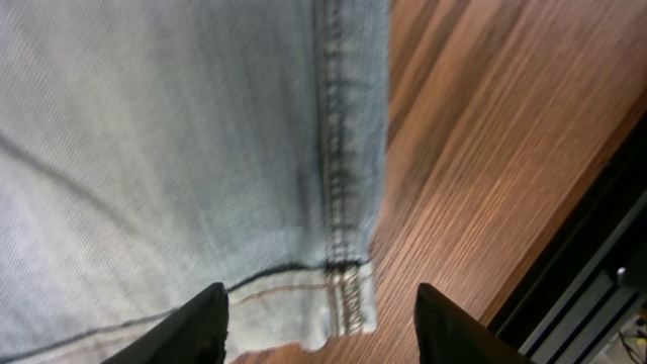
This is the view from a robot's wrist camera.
the denim shorts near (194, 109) approach-axis distance ahead of gripper:
3 cm
the denim shorts horizontal offset from tool tip:
4 cm to the left
gripper-frame vertical shift to the denim shorts:
5 cm up
